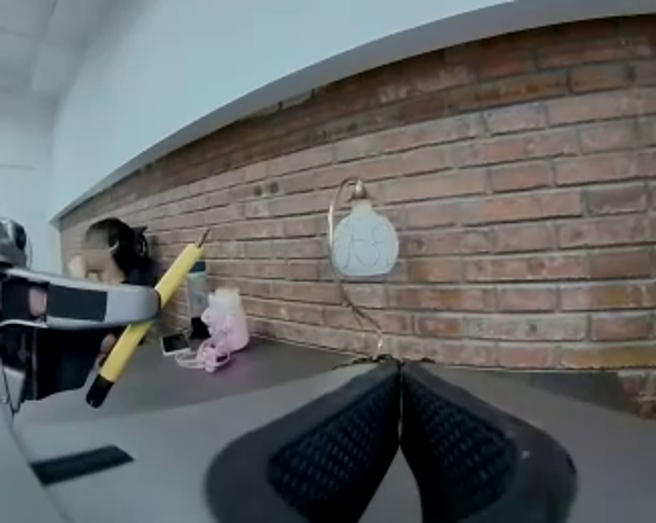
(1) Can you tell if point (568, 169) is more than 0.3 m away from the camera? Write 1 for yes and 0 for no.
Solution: 1
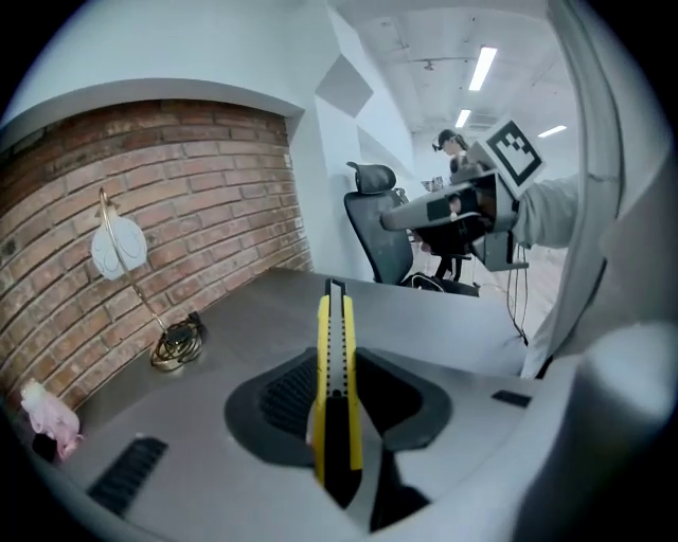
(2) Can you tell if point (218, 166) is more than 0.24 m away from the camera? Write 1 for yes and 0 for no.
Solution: 1
